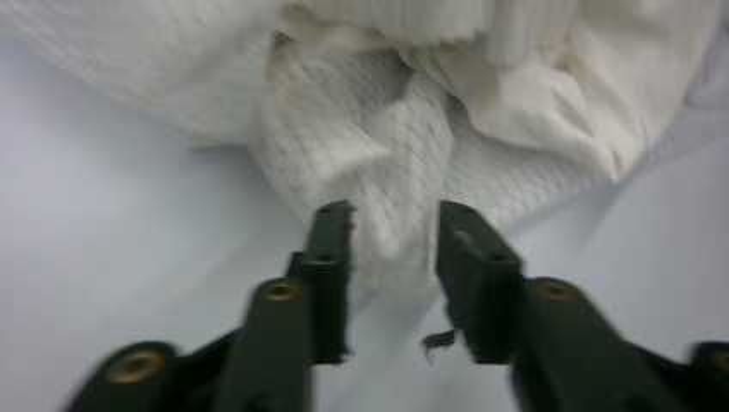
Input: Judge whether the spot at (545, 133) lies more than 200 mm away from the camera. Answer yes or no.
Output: No
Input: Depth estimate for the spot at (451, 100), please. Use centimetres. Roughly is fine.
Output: About 17 cm.
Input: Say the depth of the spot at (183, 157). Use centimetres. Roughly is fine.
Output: Close to 17 cm.
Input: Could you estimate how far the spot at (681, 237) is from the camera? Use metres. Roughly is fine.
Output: Approximately 0.17 m.
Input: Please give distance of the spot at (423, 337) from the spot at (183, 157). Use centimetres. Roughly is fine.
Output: My estimate is 13 cm.
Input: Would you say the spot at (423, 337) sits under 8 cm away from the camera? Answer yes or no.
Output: No
